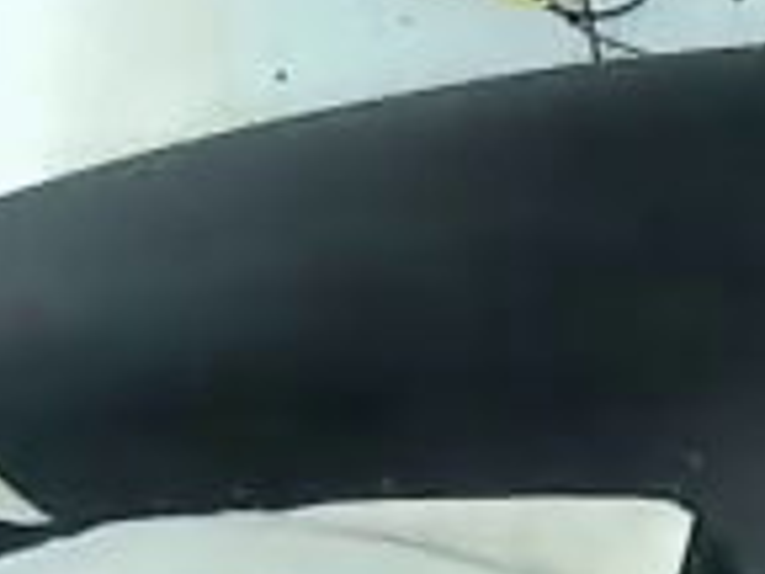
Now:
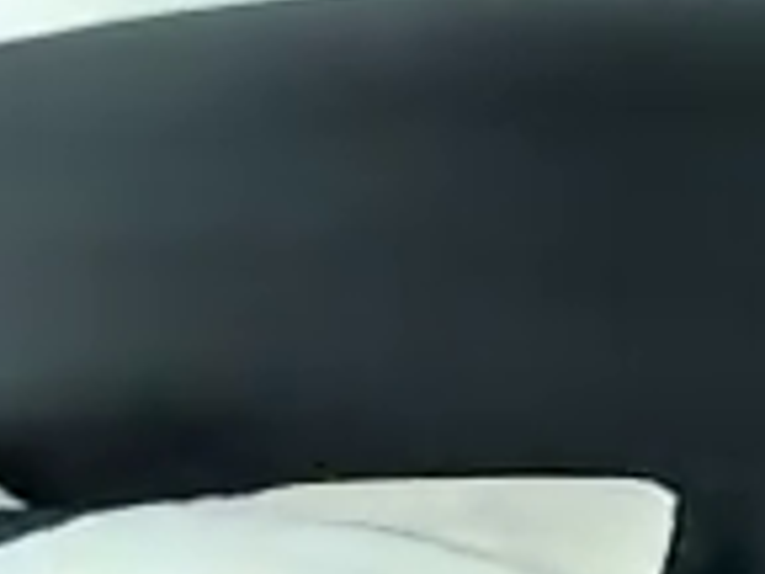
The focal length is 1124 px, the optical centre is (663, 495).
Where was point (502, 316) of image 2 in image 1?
[547, 305]
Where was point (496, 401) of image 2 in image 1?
[549, 362]
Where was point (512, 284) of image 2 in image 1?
[552, 283]
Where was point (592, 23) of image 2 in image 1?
[585, 104]
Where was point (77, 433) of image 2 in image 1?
[264, 413]
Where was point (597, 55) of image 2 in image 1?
[591, 126]
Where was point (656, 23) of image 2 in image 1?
[627, 99]
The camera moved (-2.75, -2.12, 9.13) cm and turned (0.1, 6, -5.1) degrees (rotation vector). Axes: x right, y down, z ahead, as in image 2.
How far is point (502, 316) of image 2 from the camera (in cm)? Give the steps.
In image 1: (547, 305)
Lens distortion: small
With the camera's turn undone = (547, 305) rotated by (-0.1, -6, 5.1) degrees = (444, 289)
Shift in x = 444 - 502 = -58 px
Pixels from centre = 444 - 663 = -219 px
Depth = (focal length * move right - pixels from centre * move ahead) / shift = (1124 * (-2.75) - (-219) * 9.13) / (-58) = (-3091 - (-1999.47)) / (-58) = -1091.53 / (-58) = 18.8 cm
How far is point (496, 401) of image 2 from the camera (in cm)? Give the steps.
In image 1: (549, 362)
Lens distortion: small
With the camera's turn undone = (549, 362) rotated by (-0.1, -6, 5.1) degrees = (441, 347)
Shift in x = 441 - 496 = -55 px
Pixels from centre = 441 - 663 = -222 px
Depth = (focal length * move right - pixels from centre * move ahead) / shift = (1124 * (-2.75) - (-222) * 9.13) / (-55) = (-3091 - (-2026.86)) / (-55) = -1064.14 / (-55) = 19.3 cm
